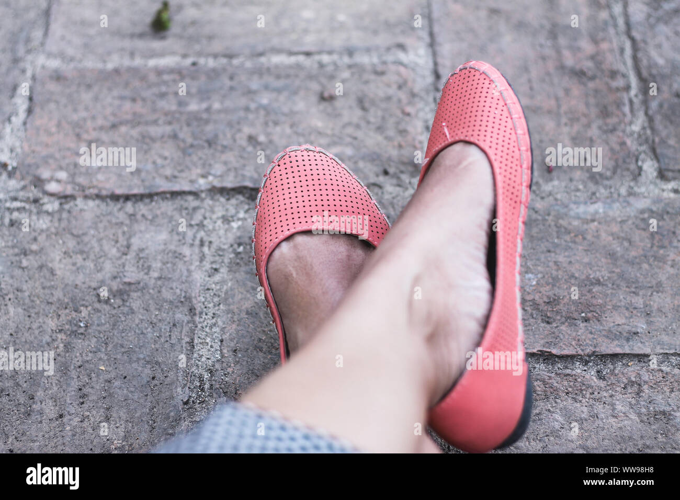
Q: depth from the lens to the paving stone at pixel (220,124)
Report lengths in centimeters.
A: 51.6 centimeters
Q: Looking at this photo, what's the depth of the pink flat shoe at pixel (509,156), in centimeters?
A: 44.0 centimeters
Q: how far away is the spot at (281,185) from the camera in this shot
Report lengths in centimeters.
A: 46.4 centimeters
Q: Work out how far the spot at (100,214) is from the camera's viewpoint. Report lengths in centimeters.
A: 49.2 centimeters
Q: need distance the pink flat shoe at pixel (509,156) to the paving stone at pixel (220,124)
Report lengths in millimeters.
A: 211 millimeters
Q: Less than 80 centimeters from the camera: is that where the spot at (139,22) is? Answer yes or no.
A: yes
